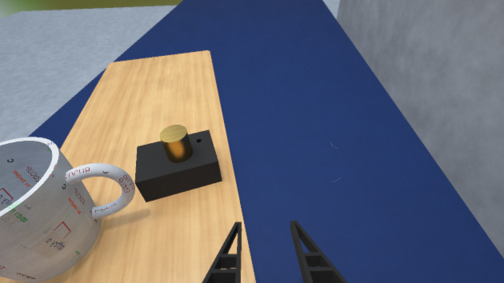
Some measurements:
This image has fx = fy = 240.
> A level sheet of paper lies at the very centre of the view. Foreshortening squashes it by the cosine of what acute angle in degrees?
roughly 47 deg
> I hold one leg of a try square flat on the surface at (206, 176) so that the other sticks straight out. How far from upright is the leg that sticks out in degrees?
roughly 90 deg
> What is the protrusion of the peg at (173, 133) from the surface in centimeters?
roughly 2.7 centimeters
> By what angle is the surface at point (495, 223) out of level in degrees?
roughly 90 deg
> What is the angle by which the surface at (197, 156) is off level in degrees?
roughly 1 deg
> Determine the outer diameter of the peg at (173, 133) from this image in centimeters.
roughly 2.5 centimeters
